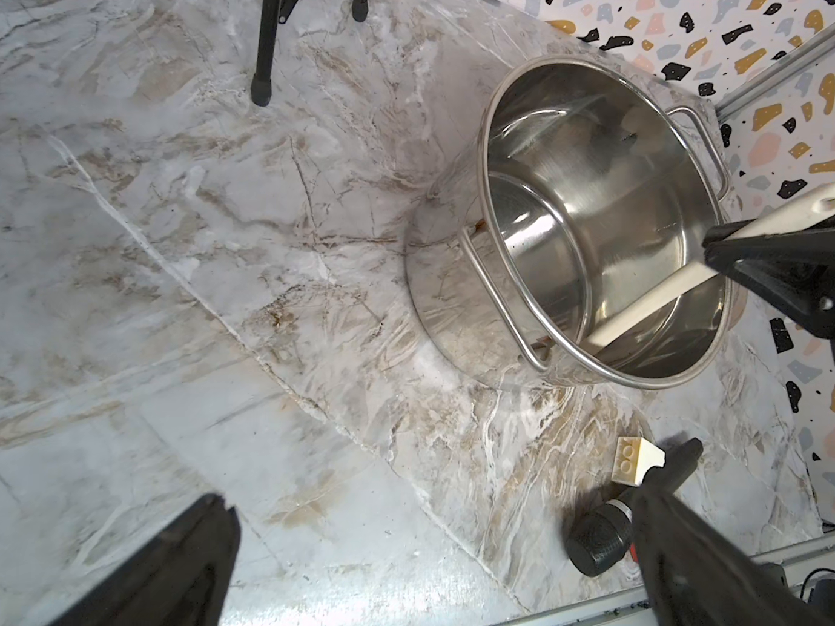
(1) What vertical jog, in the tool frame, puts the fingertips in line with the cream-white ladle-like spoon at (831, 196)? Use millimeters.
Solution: up by 31 millimeters
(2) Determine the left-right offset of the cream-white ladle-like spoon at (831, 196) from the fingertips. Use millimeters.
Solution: right by 201 millimeters
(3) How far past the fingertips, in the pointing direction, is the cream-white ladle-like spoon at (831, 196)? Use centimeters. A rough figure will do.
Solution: 14 centimeters
